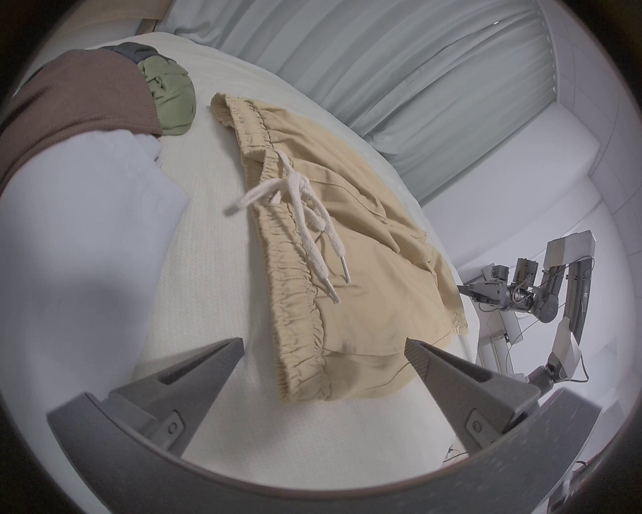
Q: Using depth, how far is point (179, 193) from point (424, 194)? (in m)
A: ~2.281 m.
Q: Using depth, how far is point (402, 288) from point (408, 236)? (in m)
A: ~0.095 m.
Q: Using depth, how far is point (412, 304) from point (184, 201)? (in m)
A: ~0.257 m.
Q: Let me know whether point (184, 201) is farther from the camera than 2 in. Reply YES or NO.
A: YES.
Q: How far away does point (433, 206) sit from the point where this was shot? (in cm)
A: ~185.1 cm.
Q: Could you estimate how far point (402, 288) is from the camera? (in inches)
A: ~8.3 in.
